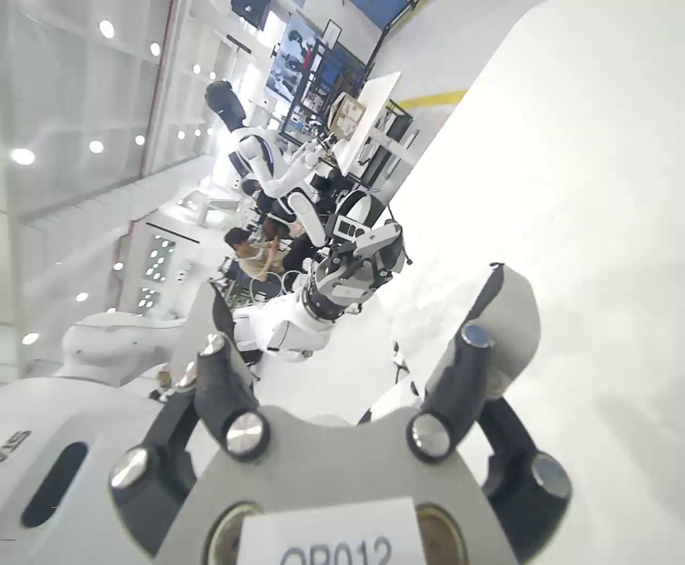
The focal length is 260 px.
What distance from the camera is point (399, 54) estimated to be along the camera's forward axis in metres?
3.18

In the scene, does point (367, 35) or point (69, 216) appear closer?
point (69, 216)

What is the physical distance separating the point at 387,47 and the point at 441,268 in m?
4.92

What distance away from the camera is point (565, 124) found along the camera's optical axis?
0.993ft

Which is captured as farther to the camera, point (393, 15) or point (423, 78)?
point (393, 15)

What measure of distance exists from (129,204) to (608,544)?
19.677 ft

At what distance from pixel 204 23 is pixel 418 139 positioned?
205.08 inches

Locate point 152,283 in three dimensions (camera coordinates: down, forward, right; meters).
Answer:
(0.253, 4.971, -4.068)

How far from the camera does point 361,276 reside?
0.30 m

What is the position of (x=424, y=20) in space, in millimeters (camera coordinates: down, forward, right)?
(-2913, 2774, 896)

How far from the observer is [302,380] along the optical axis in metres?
2.42

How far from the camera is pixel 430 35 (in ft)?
8.05

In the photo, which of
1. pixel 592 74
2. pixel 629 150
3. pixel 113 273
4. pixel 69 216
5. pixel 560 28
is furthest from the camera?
pixel 113 273

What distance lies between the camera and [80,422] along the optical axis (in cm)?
29.0

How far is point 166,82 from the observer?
170.99 inches

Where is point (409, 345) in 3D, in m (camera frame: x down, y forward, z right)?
(0.119, 0.387, 0.102)

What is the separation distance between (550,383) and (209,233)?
5.89 metres

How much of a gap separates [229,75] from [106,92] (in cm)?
210.2

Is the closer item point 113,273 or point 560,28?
point 560,28

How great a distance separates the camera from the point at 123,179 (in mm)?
4486

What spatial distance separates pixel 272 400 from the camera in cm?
292.8

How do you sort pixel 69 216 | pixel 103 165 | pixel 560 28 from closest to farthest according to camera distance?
pixel 560 28 → pixel 69 216 → pixel 103 165

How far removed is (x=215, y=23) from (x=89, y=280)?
5.15m
